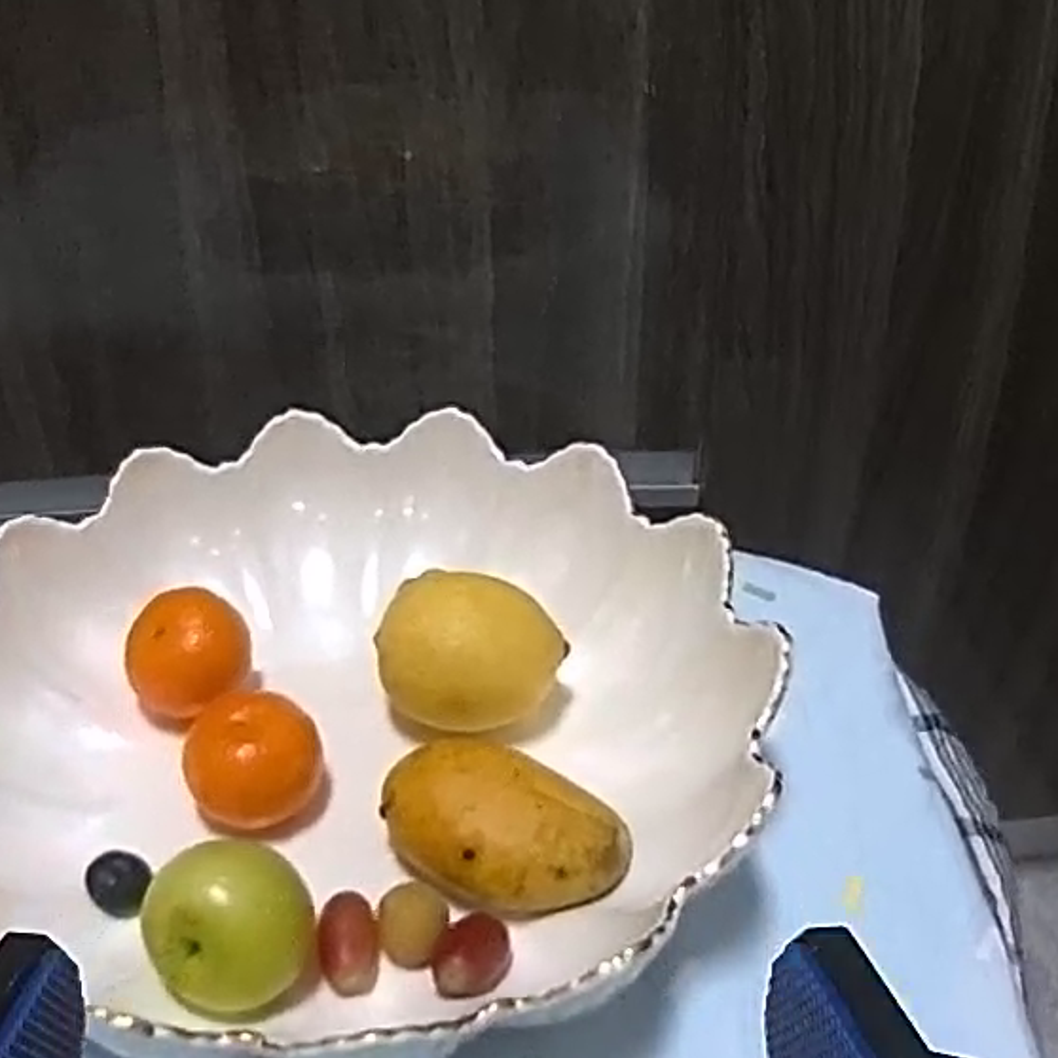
Given the location of the bowl at (63, 658), the move that brings the green apple at (224, 930) there in camera terms is 79 millimeters left, 70 millimeters up and 115 millimeters forward.
Looking at the image, the lemon is positioned relative to the green apple in this vertical direction: up.
The green apple at (224, 930) reaches the mango at (503, 827) after moving, by the camera's directions, 76 millimeters right, 23 millimeters up and 31 millimeters forward.
Moving the lemon over to the green apple requires a horizontal shift in the frame to the left.
